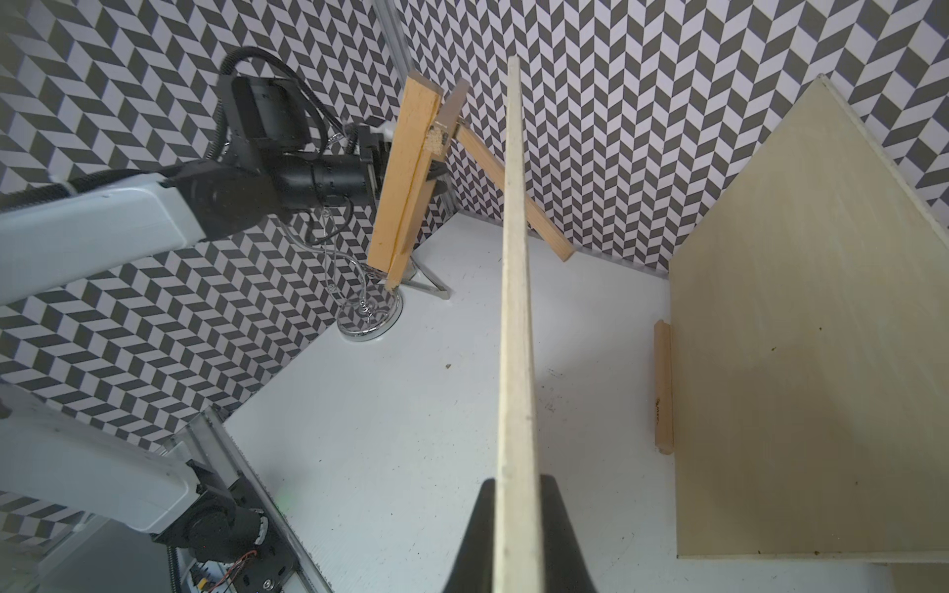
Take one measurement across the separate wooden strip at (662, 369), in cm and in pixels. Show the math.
Physical size ≈ 20.1 cm
Opposite edges: (661, 320), (664, 453)
Size in pixels = √((664 − 661)² + (453 − 320)²) = 133 px
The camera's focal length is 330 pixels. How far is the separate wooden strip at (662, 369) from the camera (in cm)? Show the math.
Depth = focal length × physical size / size in pixels = 330 × 20.1 / 133 = 49.9 cm
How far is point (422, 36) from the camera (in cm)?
67.2
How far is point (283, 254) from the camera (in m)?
0.715
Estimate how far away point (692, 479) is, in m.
0.390
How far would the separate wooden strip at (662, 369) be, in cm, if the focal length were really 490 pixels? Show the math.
Depth = focal length × physical size / size in pixels = 490 × 20.1 / 133 = 74.1 cm
